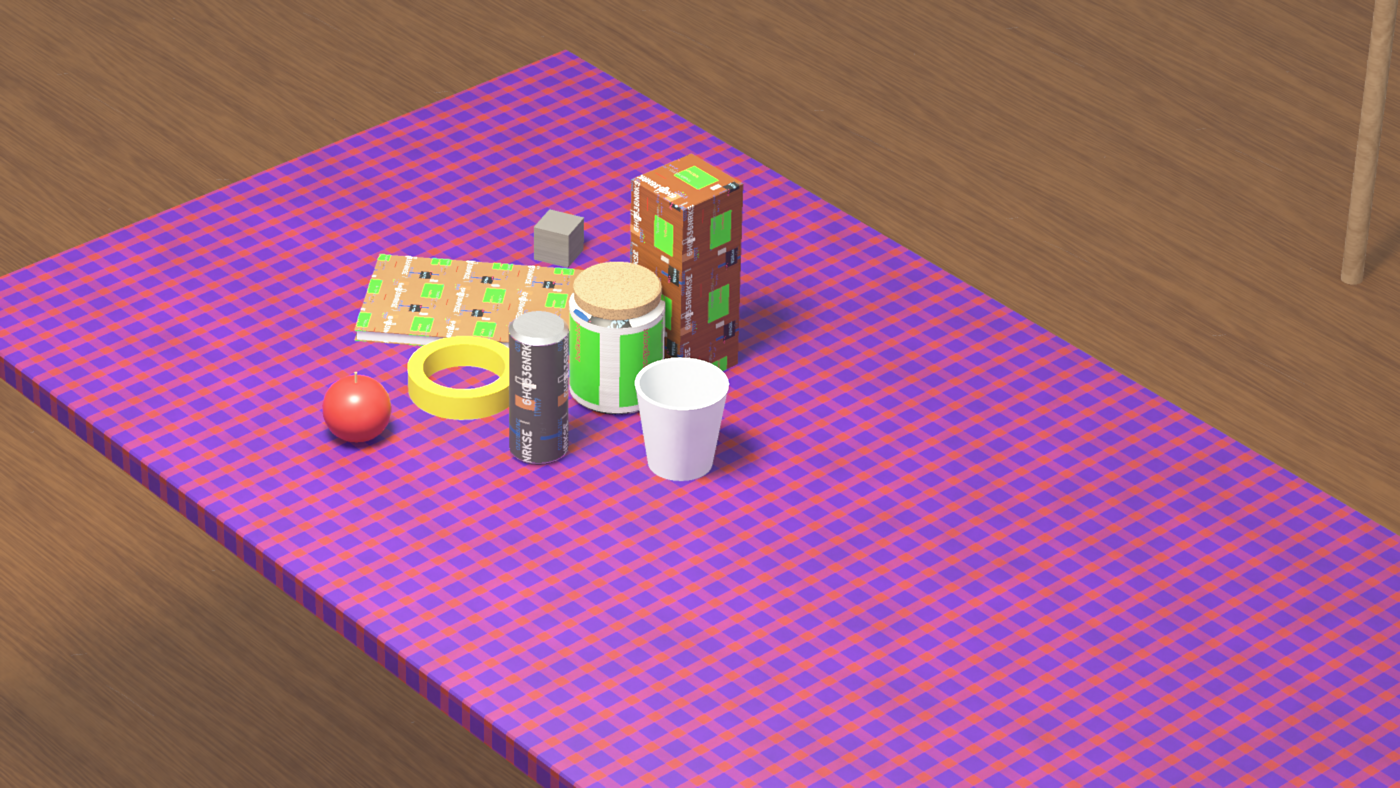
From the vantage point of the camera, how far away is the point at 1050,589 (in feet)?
11.876

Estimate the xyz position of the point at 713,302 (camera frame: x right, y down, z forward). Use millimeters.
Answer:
(12, -83, 3839)

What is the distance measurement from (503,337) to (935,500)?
1.496ft

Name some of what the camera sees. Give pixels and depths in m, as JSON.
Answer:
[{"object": "box", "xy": [692, 255], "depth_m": 3.790}]

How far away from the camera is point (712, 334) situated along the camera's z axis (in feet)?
12.659

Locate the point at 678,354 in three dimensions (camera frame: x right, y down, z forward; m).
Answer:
(-0.020, -0.036, 3.841)

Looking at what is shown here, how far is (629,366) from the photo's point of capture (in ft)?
12.453

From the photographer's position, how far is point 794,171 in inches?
221.10

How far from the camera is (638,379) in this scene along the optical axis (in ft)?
12.222

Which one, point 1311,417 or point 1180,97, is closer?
point 1311,417

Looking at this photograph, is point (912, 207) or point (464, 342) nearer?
point (464, 342)

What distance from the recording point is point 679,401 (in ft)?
12.369

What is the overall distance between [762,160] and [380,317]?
69.36 inches

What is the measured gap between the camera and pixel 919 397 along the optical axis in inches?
152.12

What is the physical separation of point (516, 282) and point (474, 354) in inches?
5.21

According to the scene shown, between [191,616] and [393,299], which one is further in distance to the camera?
[191,616]

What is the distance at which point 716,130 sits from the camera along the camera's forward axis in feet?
18.708

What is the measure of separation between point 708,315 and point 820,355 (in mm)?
134
